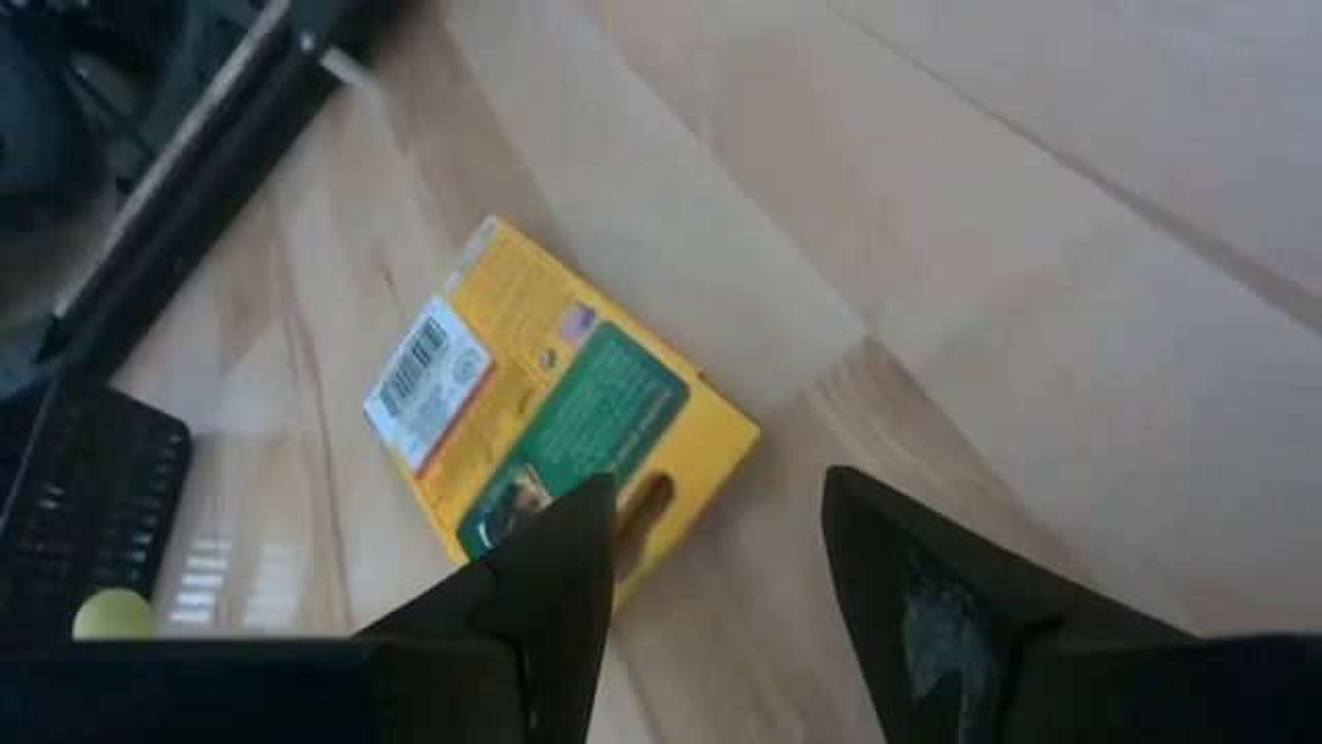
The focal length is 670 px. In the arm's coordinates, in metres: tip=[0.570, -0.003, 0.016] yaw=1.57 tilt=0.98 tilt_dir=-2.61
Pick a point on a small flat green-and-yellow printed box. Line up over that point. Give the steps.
Small flat green-and-yellow printed box: pixel (560, 424)
Where the gripper would land: (785, 518)
Offset right in the image ~ -0.047 m
Offset up in the image ~ 0.026 m
Image right, in the arm's axes = (cos(yaw), sin(yaw)) = (cos(1.57), sin(1.57)) = (0.001, 1.000)
Image up, in the arm's axes = (-sin(yaw), cos(yaw)) = (-1.000, 0.001)
Move = offset right * image right + offset up * image up = -0.047 * (0.001, 1.000) + 0.026 * (-1.000, 0.001) = (-0.026, -0.047) m
Target = tip + move = (0.570, -0.003) + (-0.026, -0.047) = (0.544, -0.050) m
Distance to move = sqrt((-0.026)**2 + (-0.047)**2) = 0.054 m
Lined up already (within 0.02 m)? 0.054 >= 0.02, so no
